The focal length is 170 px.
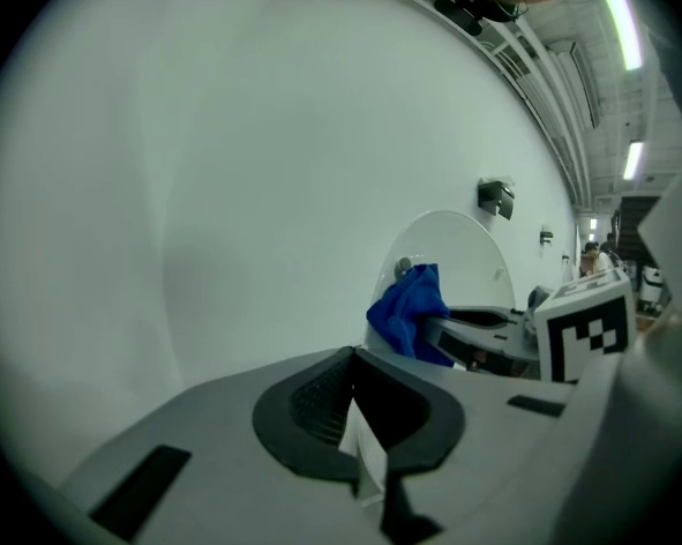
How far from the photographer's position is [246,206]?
0.358 m

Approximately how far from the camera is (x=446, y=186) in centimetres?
52.3

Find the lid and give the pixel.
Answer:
(461, 258)

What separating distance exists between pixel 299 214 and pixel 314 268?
0.138 meters

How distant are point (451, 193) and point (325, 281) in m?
0.553

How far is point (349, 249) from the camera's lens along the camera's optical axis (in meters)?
0.452

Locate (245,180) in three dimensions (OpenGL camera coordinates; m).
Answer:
(-0.224, 0.209, -0.346)

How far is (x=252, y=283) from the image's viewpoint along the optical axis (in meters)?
0.391

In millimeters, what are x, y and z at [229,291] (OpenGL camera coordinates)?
(-265, -47, -377)

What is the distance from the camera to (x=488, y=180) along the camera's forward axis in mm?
542

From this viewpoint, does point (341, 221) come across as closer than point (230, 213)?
No

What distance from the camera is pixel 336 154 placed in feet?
1.305

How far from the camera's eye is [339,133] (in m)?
0.389

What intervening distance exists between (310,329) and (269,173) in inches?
15.98

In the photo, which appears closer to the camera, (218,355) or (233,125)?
(233,125)

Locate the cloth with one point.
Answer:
(409, 315)

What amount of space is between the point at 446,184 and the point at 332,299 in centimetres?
56.2

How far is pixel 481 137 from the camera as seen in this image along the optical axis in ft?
1.801
